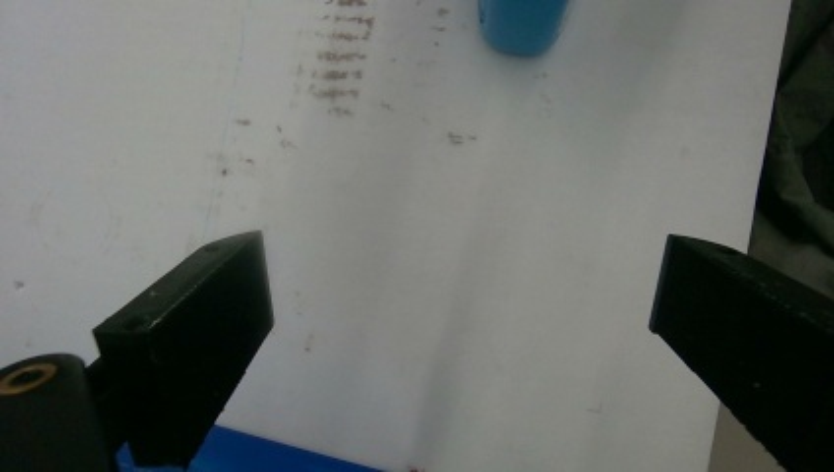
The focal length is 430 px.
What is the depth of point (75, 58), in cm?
26.7
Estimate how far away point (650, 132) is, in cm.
23.1
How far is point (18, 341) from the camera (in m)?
0.260
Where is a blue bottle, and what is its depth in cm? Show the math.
Position in the image: (520, 22)
Edges: (480, 28), (559, 28)
Size in the image = 559 − 480 = 79 px
Physical size ≈ 4.0 cm
Distance from the camera = focal length × physical size ÷ size in the image = 430 × 4.0 ÷ 79 = 21.8 cm
